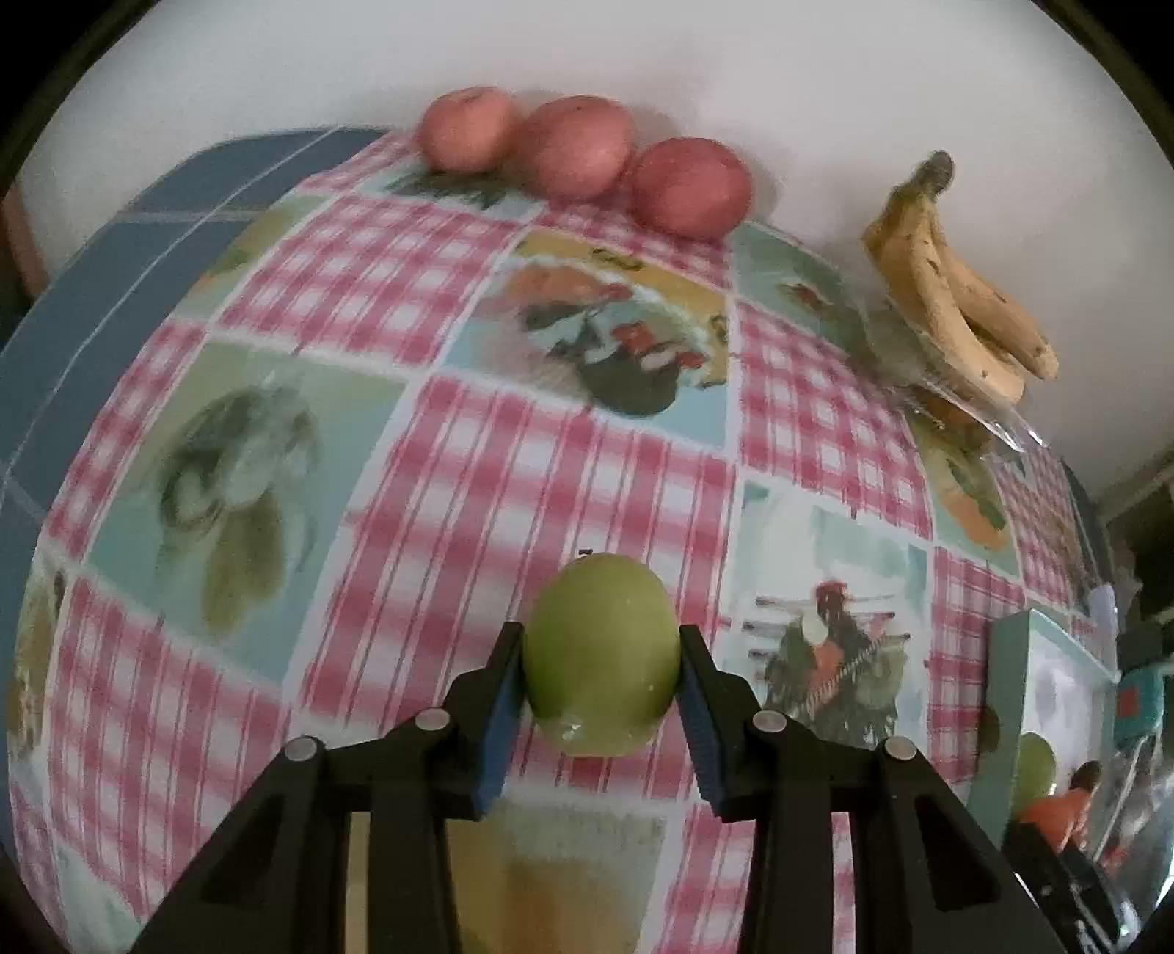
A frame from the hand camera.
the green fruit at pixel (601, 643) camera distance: 8.9cm
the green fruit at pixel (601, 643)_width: 3.5cm
